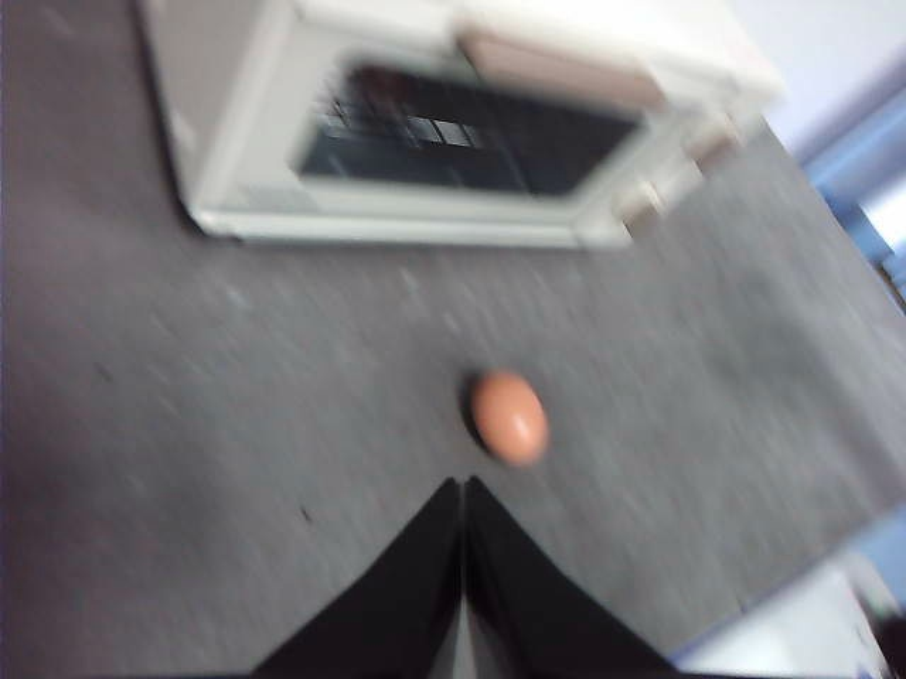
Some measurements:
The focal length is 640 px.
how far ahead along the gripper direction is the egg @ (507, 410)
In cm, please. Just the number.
24.8
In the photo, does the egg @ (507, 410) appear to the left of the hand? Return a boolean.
False
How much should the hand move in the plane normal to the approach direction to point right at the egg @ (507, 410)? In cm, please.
2.6 right, 10.7 down
